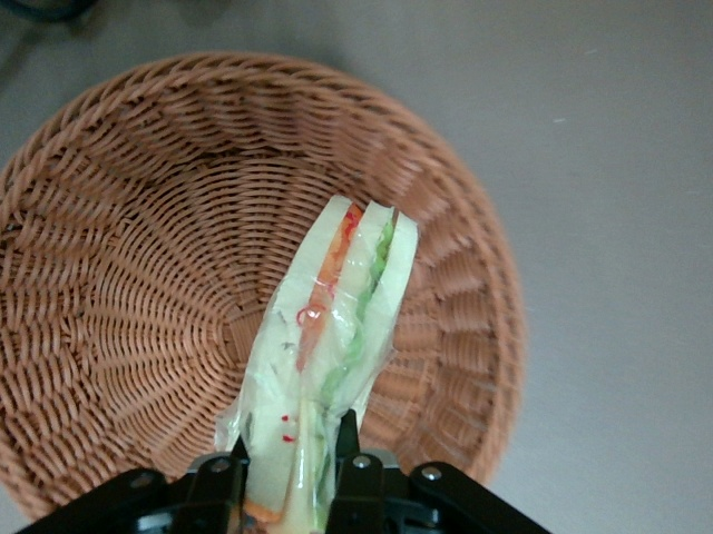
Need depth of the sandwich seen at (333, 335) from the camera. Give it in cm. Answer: About 15.6 cm.
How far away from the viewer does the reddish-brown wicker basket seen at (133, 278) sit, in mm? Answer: Depth: 249 mm.
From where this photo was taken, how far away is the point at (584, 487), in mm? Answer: Looks like 274 mm.
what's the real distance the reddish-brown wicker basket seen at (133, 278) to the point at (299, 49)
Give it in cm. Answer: I get 16.6 cm.
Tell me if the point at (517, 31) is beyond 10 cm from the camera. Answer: Yep.
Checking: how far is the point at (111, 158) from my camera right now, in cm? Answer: The point at (111, 158) sits about 22.5 cm away.
